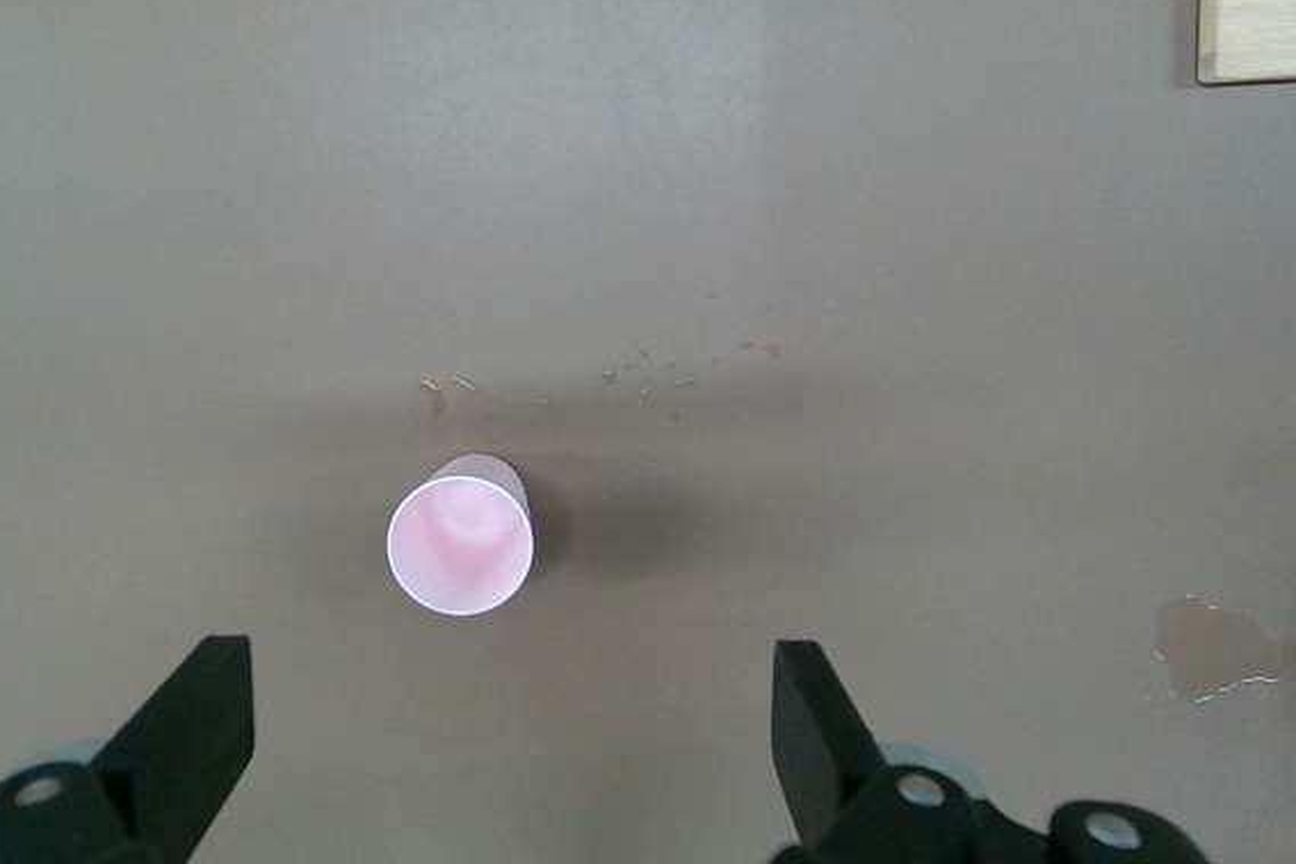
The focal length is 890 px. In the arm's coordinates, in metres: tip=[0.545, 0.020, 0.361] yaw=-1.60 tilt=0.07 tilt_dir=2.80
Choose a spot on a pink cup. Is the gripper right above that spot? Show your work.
Pink cup: at (462, 543)
Spot straight below the gripper: (569, 336)
Error right in the picture ≈ -0.066 m
Error up in the picture ≈ -0.123 m
Picture right, in the arm's axes = (cos(yaw), sin(yaw)) = (cos(-1.60), sin(-1.60)) = (-0.029, -1.000)
Picture up, in the arm's axes = (-sin(yaw), cos(yaw)) = (1.000, -0.029)
Move = error right * picture right + error up * picture up = -0.066 * (-0.029, -1.000) + (-0.123) * (1.000, -0.029) = (-0.121, 0.070) m
New position = tip + move = (0.545, 0.020) + (-0.121, 0.070) = (0.424, 0.090) m
Length of the move = sqrt((-0.121)^2 + 0.070^2) = 0.140 m
Lined up (within 0.02 m)? 0.140 >= 0.02, so no
